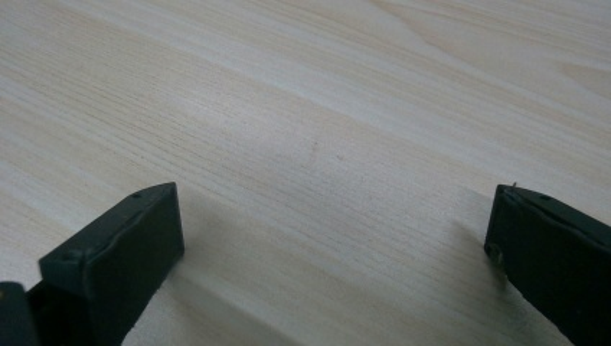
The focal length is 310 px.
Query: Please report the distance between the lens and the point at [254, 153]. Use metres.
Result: Around 0.113 metres.
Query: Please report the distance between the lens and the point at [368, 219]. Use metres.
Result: Around 0.102 metres.
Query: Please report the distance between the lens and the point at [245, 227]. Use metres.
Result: Around 0.101 metres.
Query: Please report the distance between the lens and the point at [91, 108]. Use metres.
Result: Around 0.123 metres.
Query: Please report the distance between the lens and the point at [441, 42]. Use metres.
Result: Around 0.138 metres.
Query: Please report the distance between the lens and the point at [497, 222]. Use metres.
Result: Around 0.080 metres.
